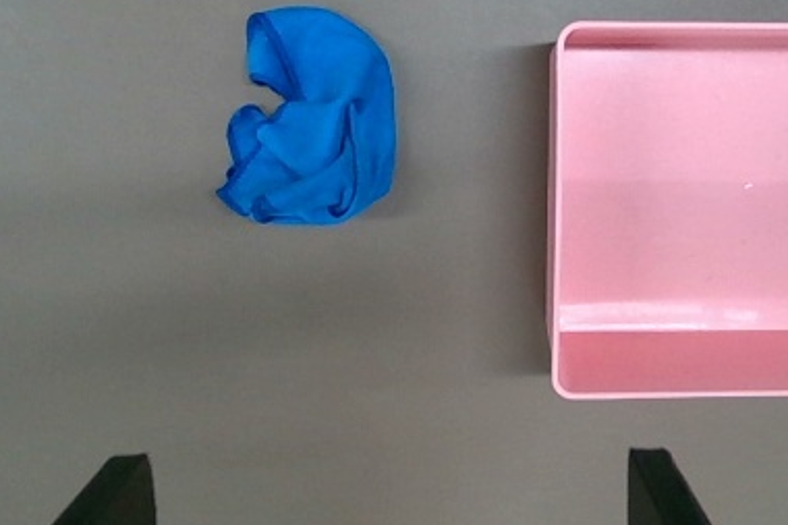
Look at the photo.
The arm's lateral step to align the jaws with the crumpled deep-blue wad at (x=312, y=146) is 8 cm left.
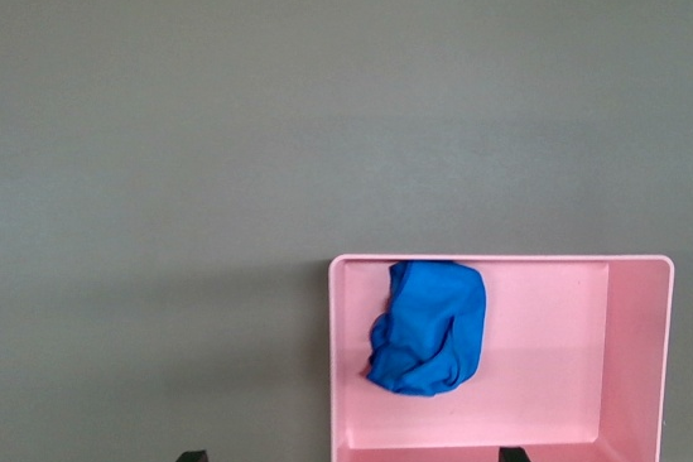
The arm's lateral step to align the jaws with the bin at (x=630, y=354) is 27 cm right.
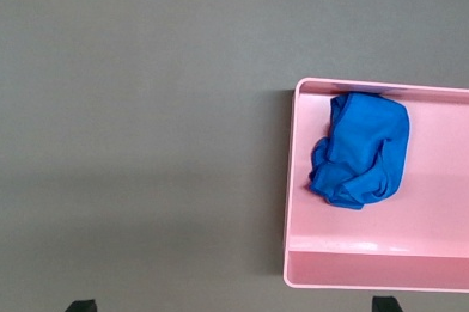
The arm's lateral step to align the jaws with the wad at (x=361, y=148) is 14 cm right.
